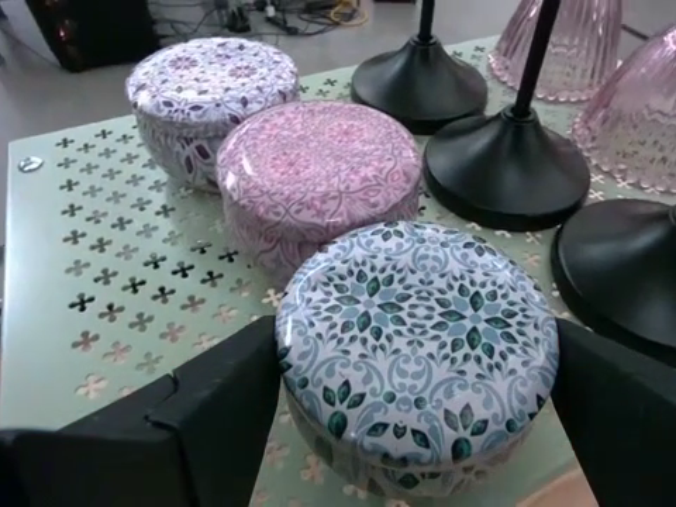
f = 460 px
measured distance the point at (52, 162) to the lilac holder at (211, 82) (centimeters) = 9.1
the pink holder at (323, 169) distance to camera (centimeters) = 13.5
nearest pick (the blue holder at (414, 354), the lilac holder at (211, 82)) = blue holder
